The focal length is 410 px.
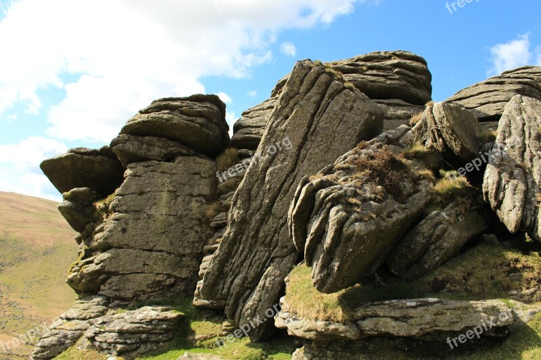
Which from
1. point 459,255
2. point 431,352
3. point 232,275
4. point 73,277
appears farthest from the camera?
point 73,277

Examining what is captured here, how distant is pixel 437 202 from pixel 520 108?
892 cm

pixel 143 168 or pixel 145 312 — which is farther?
pixel 143 168

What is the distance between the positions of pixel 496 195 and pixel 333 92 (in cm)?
1037

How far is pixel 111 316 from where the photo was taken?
966 inches

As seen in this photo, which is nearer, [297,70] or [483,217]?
[483,217]

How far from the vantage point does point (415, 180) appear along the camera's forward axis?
68.6 ft

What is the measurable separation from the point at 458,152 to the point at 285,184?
9273 millimetres

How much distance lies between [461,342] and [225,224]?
15.6 metres

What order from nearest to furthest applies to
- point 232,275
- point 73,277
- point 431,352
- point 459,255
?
point 431,352
point 459,255
point 232,275
point 73,277

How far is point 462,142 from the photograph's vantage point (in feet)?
69.6

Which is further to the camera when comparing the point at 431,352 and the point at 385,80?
the point at 385,80

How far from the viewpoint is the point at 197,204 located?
1120 inches

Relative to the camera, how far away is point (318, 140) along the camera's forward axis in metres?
23.5

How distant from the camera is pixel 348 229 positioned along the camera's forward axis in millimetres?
16172

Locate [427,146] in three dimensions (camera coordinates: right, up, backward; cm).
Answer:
(847, 179, -2241)

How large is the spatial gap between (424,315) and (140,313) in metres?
16.1

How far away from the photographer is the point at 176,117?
1152 inches

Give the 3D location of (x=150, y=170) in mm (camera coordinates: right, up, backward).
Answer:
(-8454, 667, -29156)

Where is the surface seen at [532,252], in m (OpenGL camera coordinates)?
(11.27, -3.11, -17.80)

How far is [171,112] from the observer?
29.5 meters

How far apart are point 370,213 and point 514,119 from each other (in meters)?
12.2

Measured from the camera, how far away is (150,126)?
29547 mm
